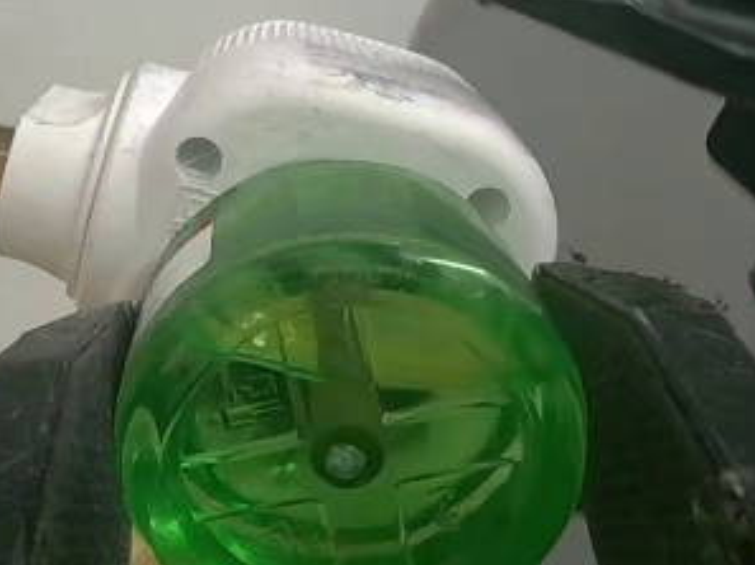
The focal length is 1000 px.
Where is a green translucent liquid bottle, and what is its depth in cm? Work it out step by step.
Location: (349, 418)
Edges: (120, 403), (580, 403)
Size in the image = 580 - 120 = 460 px
True size ≈ 4.0 cm
Depth = focal length * true size / size in the image = 1000 * 4.0 / 460 = 8.7 cm
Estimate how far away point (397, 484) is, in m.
0.09
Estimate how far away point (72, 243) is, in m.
0.12
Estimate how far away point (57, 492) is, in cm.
7.0
